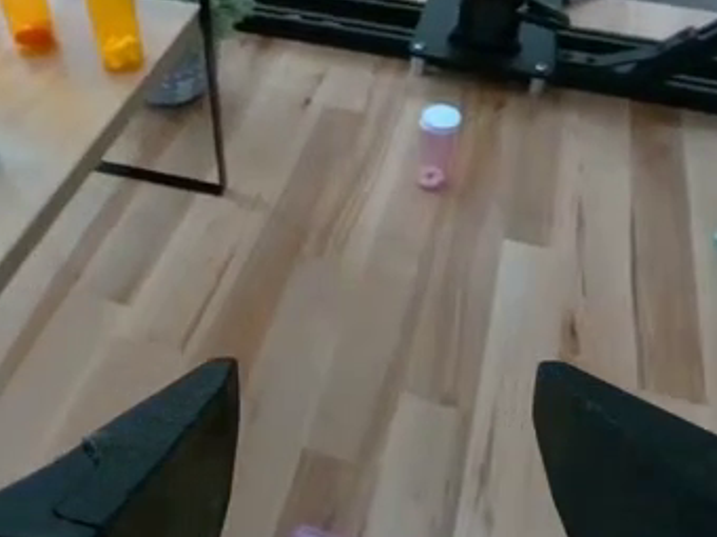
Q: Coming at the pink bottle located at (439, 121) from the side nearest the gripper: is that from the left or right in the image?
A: left
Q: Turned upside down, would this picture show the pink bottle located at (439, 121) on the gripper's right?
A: no
